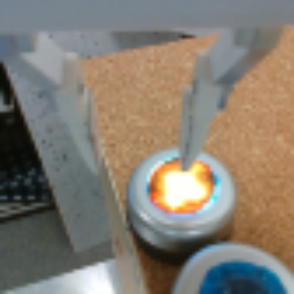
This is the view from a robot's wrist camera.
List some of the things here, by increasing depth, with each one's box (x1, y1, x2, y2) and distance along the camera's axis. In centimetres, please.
round silver tin: [172, 242, 294, 294], 18.5 cm
round silver tin: [126, 147, 238, 252], 20.6 cm

